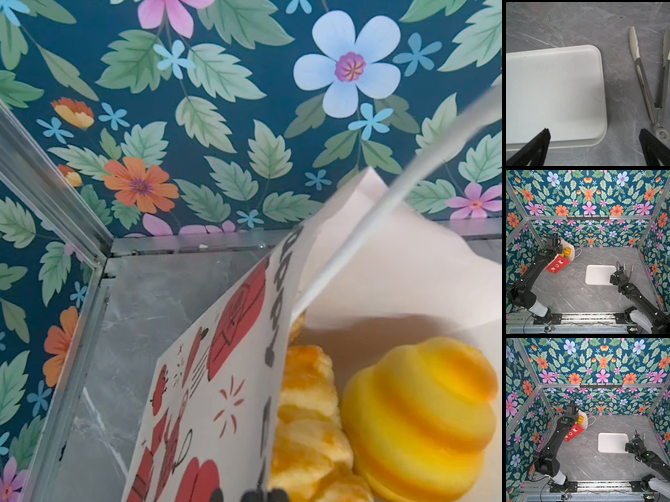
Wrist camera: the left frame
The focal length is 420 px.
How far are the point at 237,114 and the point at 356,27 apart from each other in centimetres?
12.7

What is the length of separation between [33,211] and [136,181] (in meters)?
0.13

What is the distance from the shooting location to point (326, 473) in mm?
159

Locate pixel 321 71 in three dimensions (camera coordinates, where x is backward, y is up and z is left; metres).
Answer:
(-0.359, 0.139, -0.060)

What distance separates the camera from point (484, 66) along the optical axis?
33.6 cm

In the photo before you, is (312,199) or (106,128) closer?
(106,128)

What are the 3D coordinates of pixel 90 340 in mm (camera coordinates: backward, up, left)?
(-504, -102, 191)

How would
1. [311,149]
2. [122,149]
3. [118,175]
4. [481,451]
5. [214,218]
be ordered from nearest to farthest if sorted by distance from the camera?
1. [481,451]
2. [311,149]
3. [122,149]
4. [118,175]
5. [214,218]

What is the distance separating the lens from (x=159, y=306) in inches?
19.20

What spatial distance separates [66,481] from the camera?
0.41 meters

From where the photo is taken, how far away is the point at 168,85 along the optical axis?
0.39 metres

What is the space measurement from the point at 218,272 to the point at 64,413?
22.2 centimetres

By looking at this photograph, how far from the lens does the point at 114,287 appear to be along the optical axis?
1.706 ft

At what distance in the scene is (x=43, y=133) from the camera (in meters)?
0.46

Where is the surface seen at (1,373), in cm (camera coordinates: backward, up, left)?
(-45.9, -12.5, 26.8)

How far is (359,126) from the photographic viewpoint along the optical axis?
1.290 ft

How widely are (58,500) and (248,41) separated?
1.404ft

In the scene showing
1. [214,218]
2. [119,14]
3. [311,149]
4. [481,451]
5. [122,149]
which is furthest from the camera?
[214,218]

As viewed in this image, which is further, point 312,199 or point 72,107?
point 312,199

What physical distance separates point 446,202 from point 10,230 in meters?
0.48

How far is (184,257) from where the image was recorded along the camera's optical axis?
0.52 m

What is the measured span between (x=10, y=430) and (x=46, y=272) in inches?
6.77
